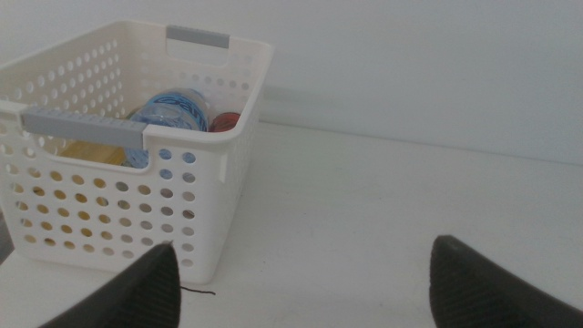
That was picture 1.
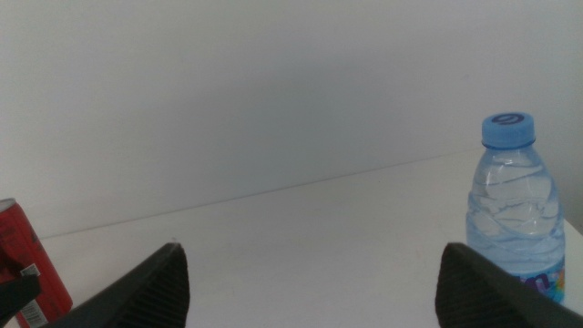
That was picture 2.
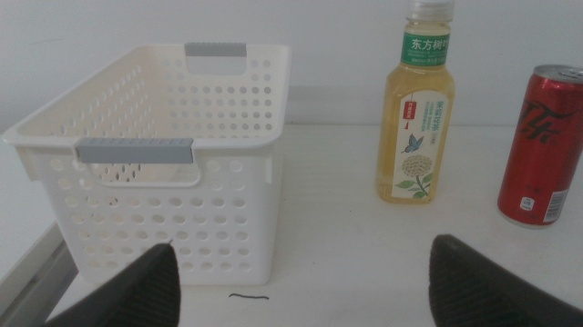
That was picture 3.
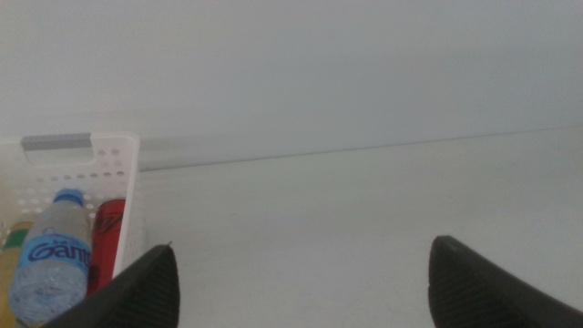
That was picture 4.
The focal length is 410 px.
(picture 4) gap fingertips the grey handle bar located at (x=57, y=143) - 44cm
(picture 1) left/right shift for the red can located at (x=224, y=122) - left: 8cm
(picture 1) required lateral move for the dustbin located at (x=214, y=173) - left
